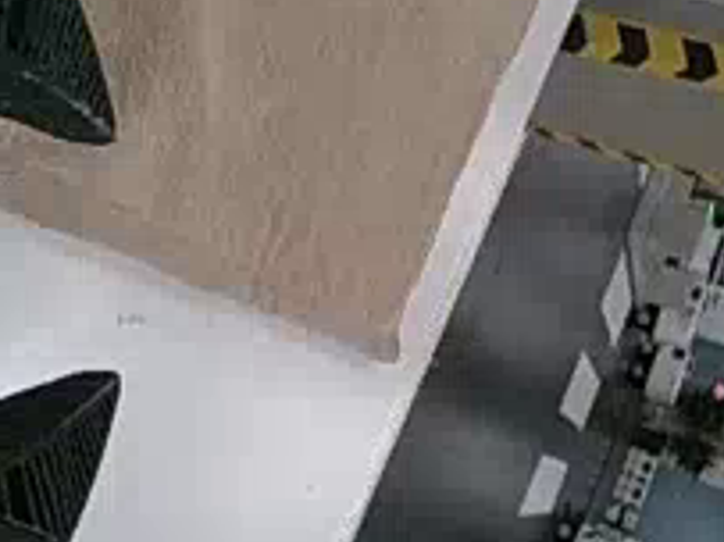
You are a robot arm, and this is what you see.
What's the camera's distance to the spot at pixel <272, 123>, in cm? Answer in JSON. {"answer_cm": 34.5}
Looking at this photo, what's the depth of the spot at pixel <219, 222>, in cm? Answer in JSON. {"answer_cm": 33.4}
Roughly how far is the spot at pixel <272, 123> from the spot at pixel <526, 144> in the actual scene, in cm? Answer in JSON. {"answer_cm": 314.6}
Could you work out the distance between the spot at pixel <172, 525> and the spot at pixel <658, 16>, in cm? Answer in JSON. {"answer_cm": 216.8}
What's the depth of the spot at pixel <658, 16> in this frame, in cm? Answer in JSON. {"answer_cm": 214.0}
Where along the depth axis is the spot at pixel <515, 19>, counting from the camera, in cm? Answer in JSON. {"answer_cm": 53.5}
